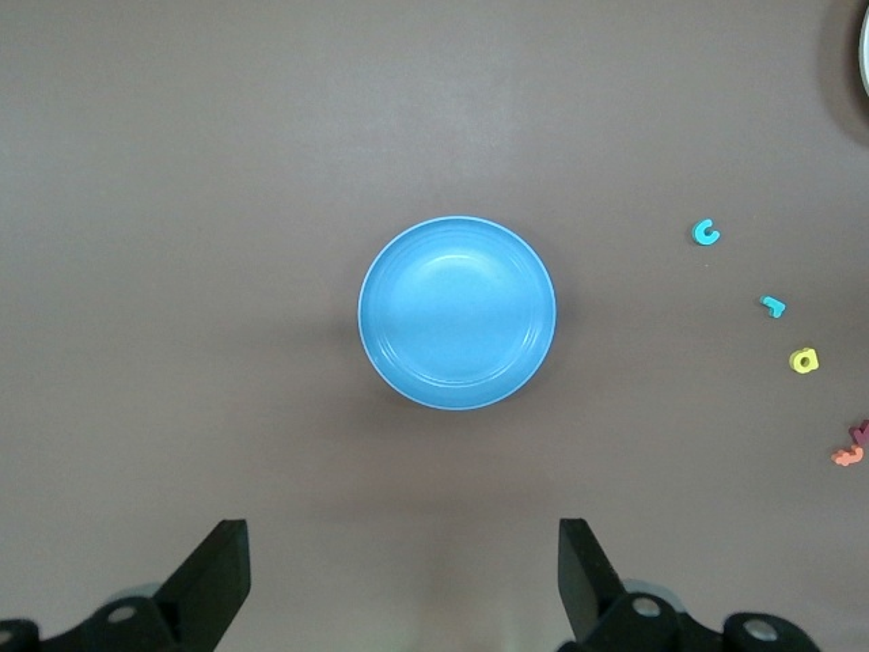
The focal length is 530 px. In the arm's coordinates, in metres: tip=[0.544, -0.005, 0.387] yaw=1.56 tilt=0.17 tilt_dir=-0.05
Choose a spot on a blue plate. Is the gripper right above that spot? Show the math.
Blue plate: pixel (456, 298)
Where the gripper would land: (430, 294)
Offset right in the image ≈ 0.027 m
Offset up in the image ≈ -0.005 m
Image right, in the arm's axes = (cos(yaw), sin(yaw)) = (cos(1.56), sin(1.56)) = (0.011, 1.000)
Image up, in the arm's axes = (-sin(yaw), cos(yaw)) = (-1.000, 0.011)
Move = offset right × image right + offset up × image up = 0.027 × (0.011, 1.000) + (-0.005) × (-1.000, 0.011) = (0.005, 0.027) m
Target = tip + move = (0.544, -0.005) + (0.005, 0.027) = (0.549, 0.022) m
Distance to move = √(0.005² + 0.027²) = 0.027 m
Lined up (within 0.02 m)? 0.027 ≥ 0.02, so no
